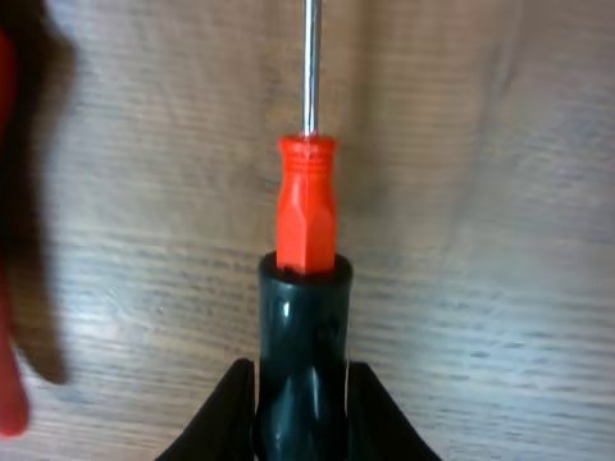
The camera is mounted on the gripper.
Query: Is the surface at (x=443, y=31) out past 53 mm from the camera?
Result: yes
Query: I need to know which of the surface at (x=58, y=369) and the surface at (x=413, y=33) is farther from the camera. Reply in plain English.
Result: Looks like the surface at (x=58, y=369).
Query: What's the additional depth of the surface at (x=484, y=360) compared with the black-and-orange screwdriver @ (x=306, y=256)? Report lengths in mm. Reply in plain English.
Result: It's 30 mm farther away.
